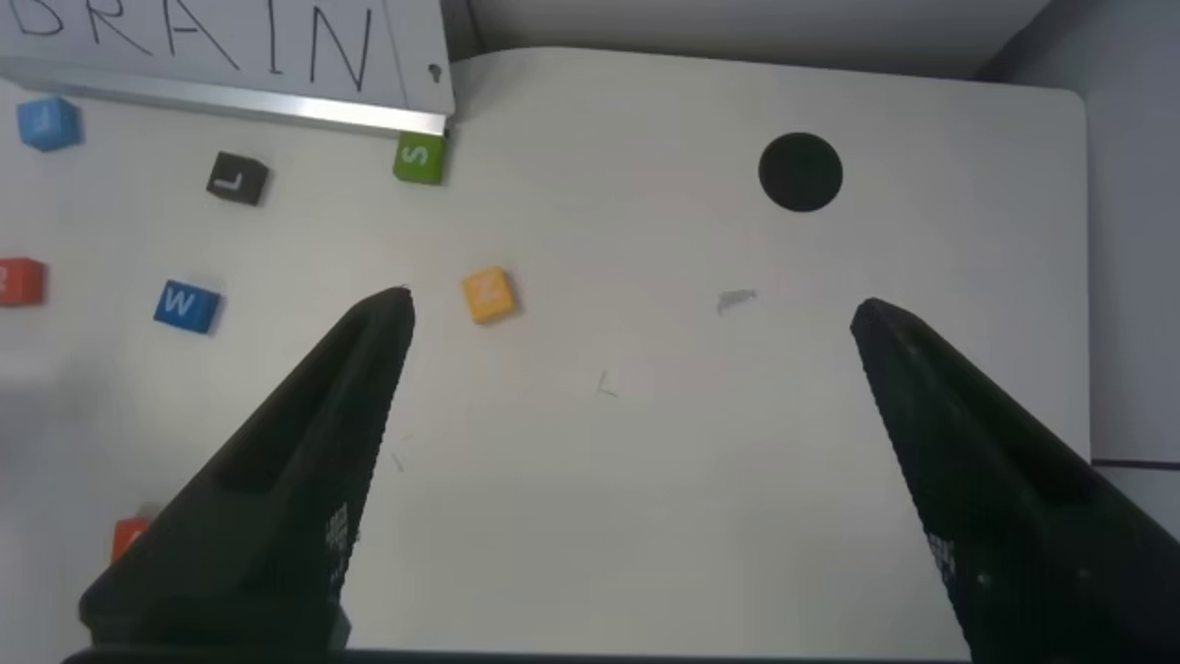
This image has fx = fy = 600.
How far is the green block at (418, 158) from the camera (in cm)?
41.7
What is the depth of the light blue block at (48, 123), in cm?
41.2
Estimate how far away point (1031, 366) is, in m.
0.401
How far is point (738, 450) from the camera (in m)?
0.395
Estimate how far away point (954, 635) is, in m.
0.377
